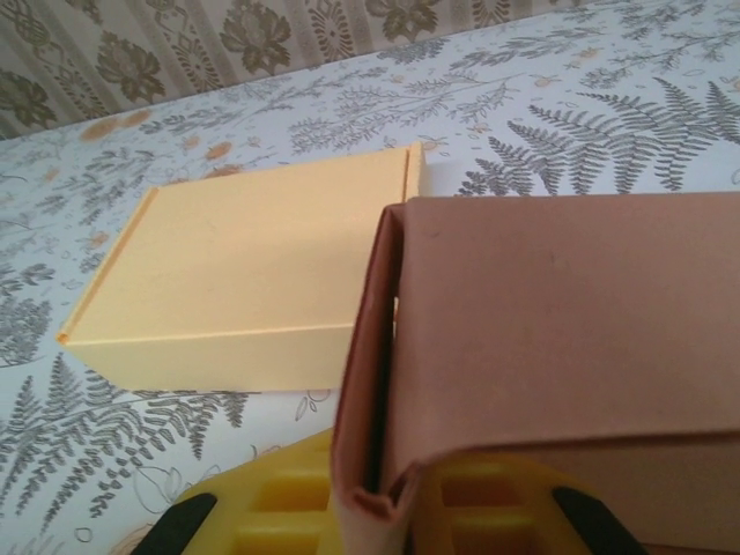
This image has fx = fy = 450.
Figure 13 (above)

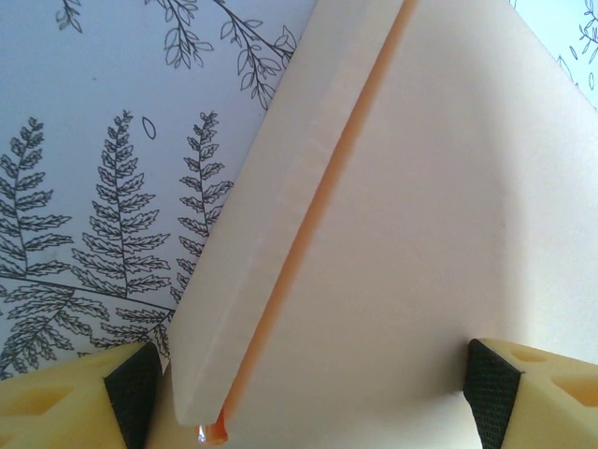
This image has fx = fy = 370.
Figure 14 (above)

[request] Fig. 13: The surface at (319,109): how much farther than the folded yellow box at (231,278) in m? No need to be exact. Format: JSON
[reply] {"result_m": 0.16}
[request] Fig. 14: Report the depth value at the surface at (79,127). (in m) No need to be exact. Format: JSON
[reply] {"result_m": 0.08}
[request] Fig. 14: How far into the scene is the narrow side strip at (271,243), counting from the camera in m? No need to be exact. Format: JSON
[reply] {"result_m": 0.07}
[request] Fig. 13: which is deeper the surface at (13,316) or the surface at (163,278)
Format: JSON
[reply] {"result": "surface at (13,316)"}
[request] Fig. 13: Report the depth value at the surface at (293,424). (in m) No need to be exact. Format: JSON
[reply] {"result_m": 0.18}
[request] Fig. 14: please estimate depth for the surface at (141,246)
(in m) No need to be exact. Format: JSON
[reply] {"result_m": 0.09}
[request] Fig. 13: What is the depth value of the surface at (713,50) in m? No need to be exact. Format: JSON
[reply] {"result_m": 0.27}
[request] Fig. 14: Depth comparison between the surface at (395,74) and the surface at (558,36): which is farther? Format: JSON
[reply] {"result": "surface at (558,36)"}
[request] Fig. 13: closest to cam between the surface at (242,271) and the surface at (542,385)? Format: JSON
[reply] {"result": "surface at (542,385)"}
